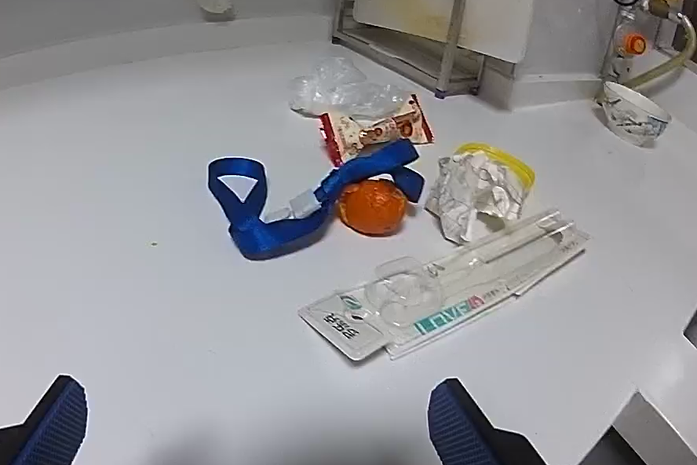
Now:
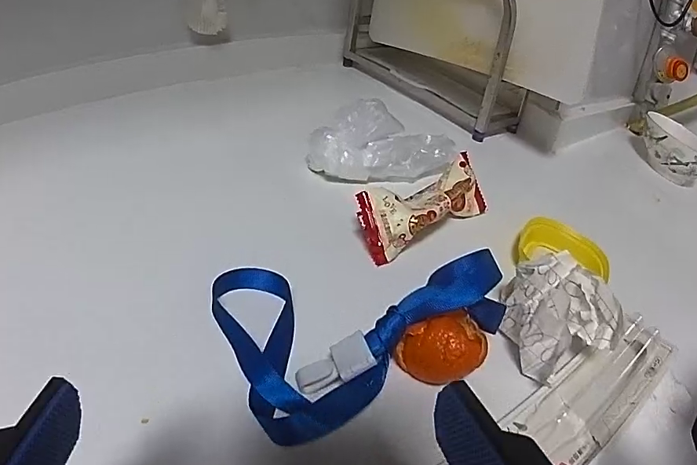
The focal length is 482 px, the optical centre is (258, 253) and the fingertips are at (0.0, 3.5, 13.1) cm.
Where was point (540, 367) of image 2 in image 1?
[457, 230]
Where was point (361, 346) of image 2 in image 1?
[310, 197]
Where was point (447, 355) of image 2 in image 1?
[374, 203]
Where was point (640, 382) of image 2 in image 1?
[554, 255]
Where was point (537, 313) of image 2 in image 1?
[449, 184]
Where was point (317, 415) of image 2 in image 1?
[274, 234]
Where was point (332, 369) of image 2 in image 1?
[290, 211]
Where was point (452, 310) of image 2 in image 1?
[377, 173]
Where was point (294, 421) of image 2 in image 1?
[256, 233]
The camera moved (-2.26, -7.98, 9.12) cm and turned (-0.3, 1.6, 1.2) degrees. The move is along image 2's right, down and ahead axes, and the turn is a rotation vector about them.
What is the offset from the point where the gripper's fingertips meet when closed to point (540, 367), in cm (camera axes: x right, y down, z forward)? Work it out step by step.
In image 1: (457, 230)
Lens distortion: too large to triangulate
Depth ≈ 22.2 cm
Right of the camera ≈ 15.2 cm
Down from the camera ≈ 6.2 cm
From the fingertips = (right, down, depth) - fingertips = (15.2, 6.2, 22.2) - (0.0, 3.5, 13.1) = (15.2, 2.7, 9.1) cm
Between the fingers? no
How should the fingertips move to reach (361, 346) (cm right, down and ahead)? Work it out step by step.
In image 1: (310, 197)
Lens distortion: small
Without the rotation = (310, 197) rotated by (0.3, -1.6, -1.2) degrees = (295, 194)
Parallax in y = 194 - 346 = -152 px
Pixels from centre = 194 - 253 = -59 px
Depth = (focal length * move down - pixels from centre * move ahead) / parallax = (482 * (-7.98) - (-59) * 9.12) / (-152) = (-3846.36 - (-538.08)) / (-152) = -3308.28 / (-152) = 21.8 cm
Right of the camera ≈ 4.8 cm
Down from the camera ≈ 4.4 cm
From the fingertips = (right, down, depth) - fingertips = (4.8, 4.4, 21.8) - (0.0, 3.5, 13.1) = (4.8, 0.9, 8.7) cm
Between the fingers? no
